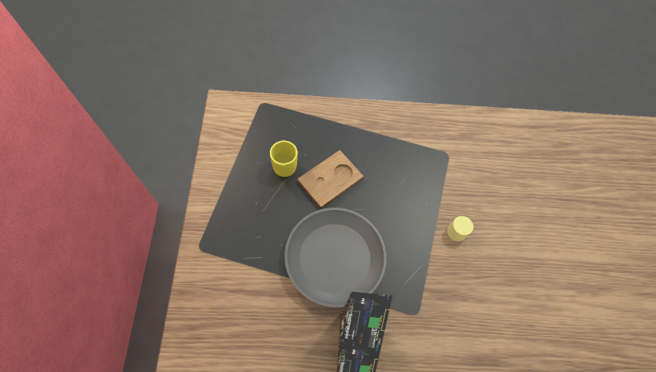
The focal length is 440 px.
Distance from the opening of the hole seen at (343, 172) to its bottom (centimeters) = 0.6
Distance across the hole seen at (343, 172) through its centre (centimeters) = 3.2
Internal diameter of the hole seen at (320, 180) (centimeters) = 1.2
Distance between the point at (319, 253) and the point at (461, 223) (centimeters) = 22.8
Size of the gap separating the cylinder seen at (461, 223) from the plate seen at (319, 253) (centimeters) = 11.2
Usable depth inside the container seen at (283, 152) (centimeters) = 4.3
